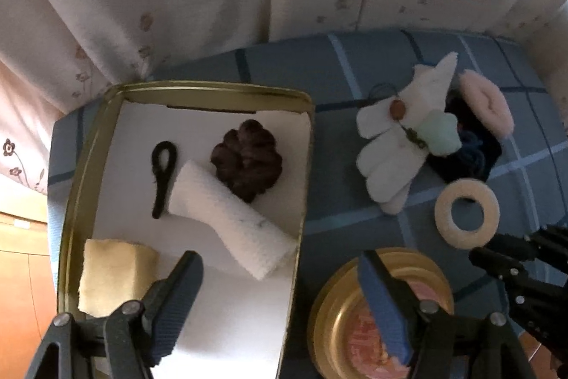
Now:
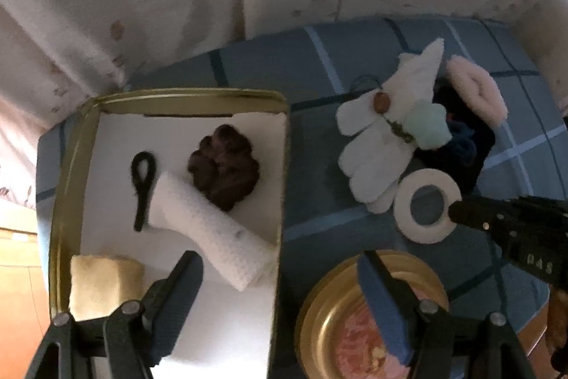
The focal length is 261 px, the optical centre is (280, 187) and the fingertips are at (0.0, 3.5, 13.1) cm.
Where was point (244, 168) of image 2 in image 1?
[268, 162]
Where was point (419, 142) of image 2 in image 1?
[431, 148]
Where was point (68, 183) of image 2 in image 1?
[86, 167]
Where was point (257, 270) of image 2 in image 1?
[276, 260]
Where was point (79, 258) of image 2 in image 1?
[93, 241]
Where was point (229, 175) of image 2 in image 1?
[252, 168]
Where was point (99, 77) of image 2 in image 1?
[123, 67]
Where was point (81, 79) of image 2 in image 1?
[105, 67]
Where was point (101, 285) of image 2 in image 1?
[115, 270]
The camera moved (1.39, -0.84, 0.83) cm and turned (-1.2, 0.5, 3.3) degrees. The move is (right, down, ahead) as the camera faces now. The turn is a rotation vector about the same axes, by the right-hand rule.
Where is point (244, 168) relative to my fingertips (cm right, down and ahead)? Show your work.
Match in image 1: (268, 162)
Lens distortion: small
Corrected for the turn = (268, 162) rotated by (1.2, -0.5, -3.3) degrees = (264, 157)
Shift in x = 264 - 244 = 20 px
Pixels from centre = 264 - 280 = -16 px
Depth = (focal length * move right - pixels from centre * move ahead) / shift = (261 * 1.39 - (-16) * 0.83) / 20 = (362.79 - (-13.28)) / 20 = 376.07 / 20 = 18.8 cm
Right of the camera = (x - centre x) * depth / focal length = (244 - 280) * 18.8 / 261 = -2.6 cm
Down from the camera = (y - centre y) * depth / focal length = (168 - 187) * 18.8 / 261 = -1.4 cm
Offset = (right, down, depth) - fingertips = (-2.6, -1.4, 18.8) - (0.0, 3.5, 13.1) = (-2.6, -4.9, 5.7) cm
Between the fingers? no
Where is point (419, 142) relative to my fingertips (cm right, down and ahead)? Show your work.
Match in image 1: (431, 148)
Lens distortion: too large to triangulate
Depth by eye ~ 18.4 cm
Right of the camera ~ 11.0 cm
Down from the camera ~ -3.6 cm
Offset = (right, down, depth) - fingertips = (11.0, -3.6, 18.4) - (0.0, 3.5, 13.1) = (11.0, -7.1, 5.3) cm
Between the fingers? no
